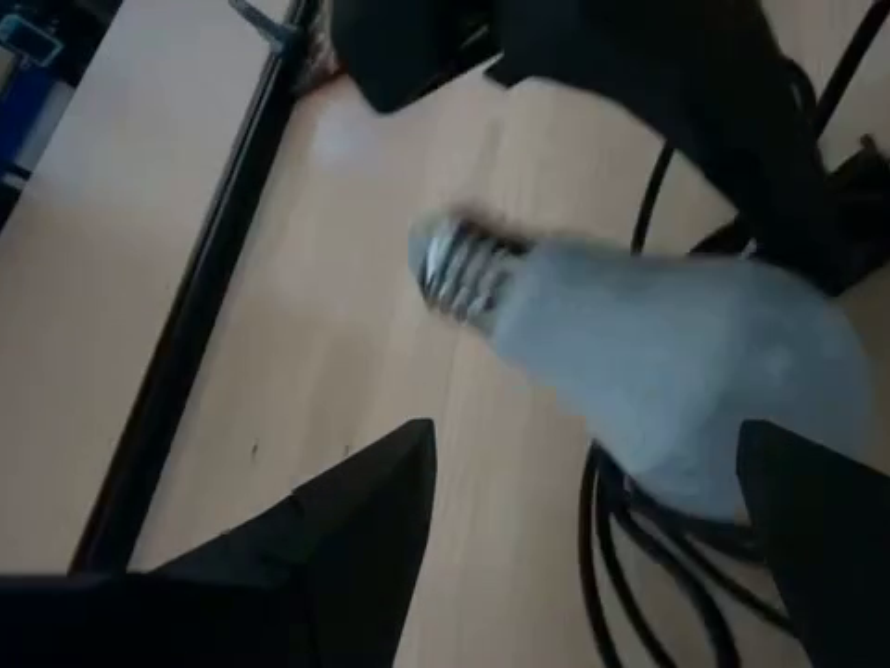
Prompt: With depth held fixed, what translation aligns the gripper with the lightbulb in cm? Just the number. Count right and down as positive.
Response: (2.1, -1.1)

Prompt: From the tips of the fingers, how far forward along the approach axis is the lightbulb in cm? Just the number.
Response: 2.1

